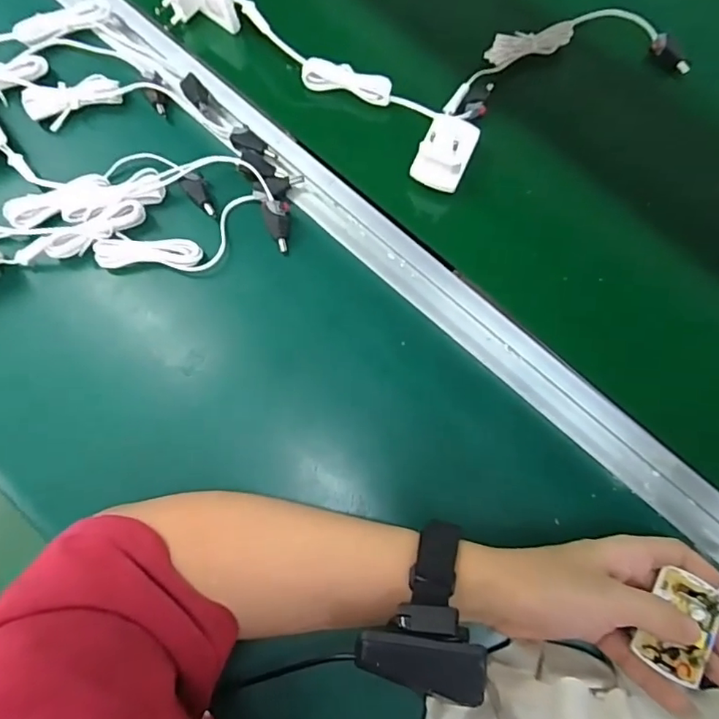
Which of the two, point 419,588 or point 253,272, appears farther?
point 253,272

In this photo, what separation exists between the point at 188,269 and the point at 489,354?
0.794 ft

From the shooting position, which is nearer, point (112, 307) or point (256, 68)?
point (112, 307)

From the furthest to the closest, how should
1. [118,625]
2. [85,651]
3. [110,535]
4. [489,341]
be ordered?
[489,341]
[110,535]
[118,625]
[85,651]

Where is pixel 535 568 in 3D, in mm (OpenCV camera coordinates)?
(104, 122, 309)

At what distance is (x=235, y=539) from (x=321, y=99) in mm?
377

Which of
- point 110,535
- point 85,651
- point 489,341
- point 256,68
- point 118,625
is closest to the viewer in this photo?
point 85,651

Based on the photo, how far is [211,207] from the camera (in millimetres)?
437

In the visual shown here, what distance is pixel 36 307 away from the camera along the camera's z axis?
17.11 inches

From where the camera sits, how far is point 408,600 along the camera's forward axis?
1.018 ft

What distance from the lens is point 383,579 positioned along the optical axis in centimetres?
31.6

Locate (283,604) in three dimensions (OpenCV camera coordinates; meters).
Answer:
(-0.042, 0.142, 0.313)

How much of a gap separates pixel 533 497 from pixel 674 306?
1.018 feet

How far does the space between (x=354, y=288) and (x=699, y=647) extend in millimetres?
321

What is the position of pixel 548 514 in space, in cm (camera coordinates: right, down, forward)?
(13.6, 11.1, 38.0)

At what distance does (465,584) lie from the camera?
1.027 feet

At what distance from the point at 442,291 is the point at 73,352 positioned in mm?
295

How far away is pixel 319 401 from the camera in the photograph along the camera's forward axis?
0.426 m

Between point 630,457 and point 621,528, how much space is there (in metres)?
0.051

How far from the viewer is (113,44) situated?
485mm

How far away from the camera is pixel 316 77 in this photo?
1.524ft

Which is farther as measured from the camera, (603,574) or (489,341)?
(489,341)

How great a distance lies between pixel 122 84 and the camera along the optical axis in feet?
1.506
